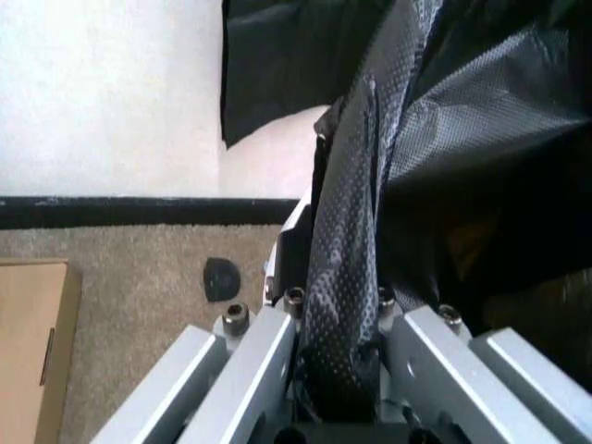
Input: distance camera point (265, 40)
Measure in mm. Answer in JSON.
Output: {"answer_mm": 285}
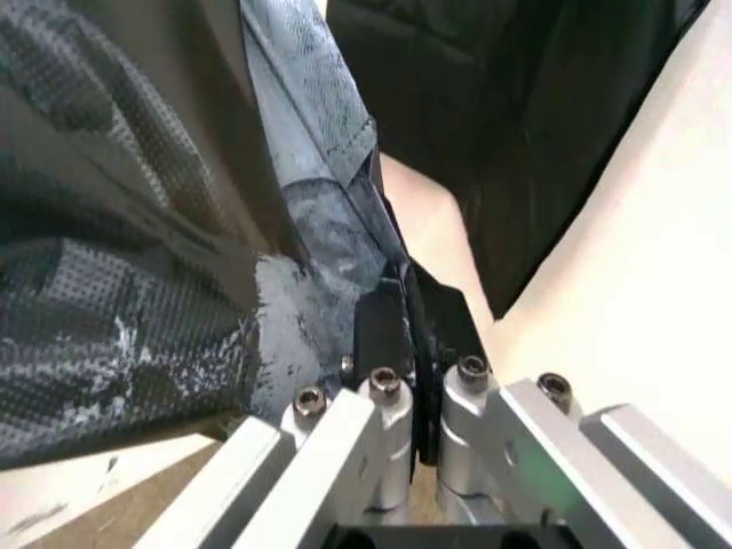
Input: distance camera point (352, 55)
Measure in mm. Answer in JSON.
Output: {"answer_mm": 379}
